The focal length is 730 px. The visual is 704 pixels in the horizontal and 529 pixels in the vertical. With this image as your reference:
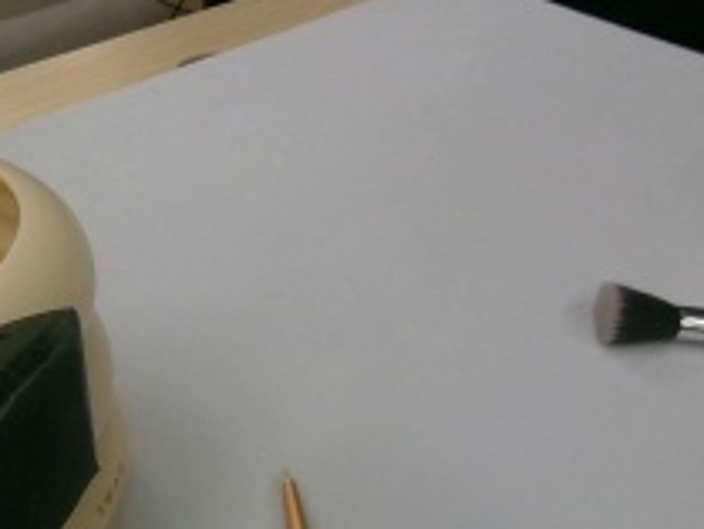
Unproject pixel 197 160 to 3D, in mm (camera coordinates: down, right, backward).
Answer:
(-52, -78, -369)

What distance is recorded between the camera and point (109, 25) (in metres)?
1.832

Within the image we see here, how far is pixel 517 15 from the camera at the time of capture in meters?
0.554

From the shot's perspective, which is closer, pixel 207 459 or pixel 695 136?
pixel 207 459

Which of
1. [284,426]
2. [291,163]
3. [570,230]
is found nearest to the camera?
[284,426]

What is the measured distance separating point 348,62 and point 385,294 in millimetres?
220

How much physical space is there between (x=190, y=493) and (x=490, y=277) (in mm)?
157

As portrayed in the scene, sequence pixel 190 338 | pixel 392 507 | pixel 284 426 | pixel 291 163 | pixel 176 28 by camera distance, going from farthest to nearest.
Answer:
pixel 176 28, pixel 291 163, pixel 190 338, pixel 284 426, pixel 392 507

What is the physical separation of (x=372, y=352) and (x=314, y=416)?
38 millimetres

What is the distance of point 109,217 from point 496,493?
0.206 metres

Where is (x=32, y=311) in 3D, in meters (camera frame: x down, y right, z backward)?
(0.010, -0.066, -0.150)

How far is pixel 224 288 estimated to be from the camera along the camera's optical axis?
0.975 feet

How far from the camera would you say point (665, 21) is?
0.986m

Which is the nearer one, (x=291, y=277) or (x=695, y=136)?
(x=291, y=277)

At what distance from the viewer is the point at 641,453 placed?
24.9 cm

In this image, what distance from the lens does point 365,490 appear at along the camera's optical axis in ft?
0.750

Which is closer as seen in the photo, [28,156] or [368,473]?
[368,473]

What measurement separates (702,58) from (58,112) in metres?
0.422

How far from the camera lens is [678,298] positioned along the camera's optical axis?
314 millimetres

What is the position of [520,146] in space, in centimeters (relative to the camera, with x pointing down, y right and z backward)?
(-6.5, 9.2, -40.5)

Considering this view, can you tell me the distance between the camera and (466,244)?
1.089 feet

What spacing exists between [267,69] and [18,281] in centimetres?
33.0

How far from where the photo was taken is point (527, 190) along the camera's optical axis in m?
0.370
